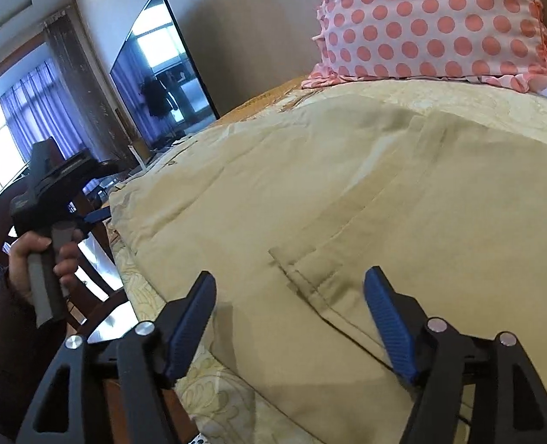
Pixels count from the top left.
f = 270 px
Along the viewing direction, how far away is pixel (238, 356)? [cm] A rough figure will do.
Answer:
12
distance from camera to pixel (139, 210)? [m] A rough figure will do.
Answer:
0.27
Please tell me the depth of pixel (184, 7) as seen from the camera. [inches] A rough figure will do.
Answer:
30
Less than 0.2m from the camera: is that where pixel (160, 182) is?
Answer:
No
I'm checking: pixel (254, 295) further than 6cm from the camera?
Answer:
Yes
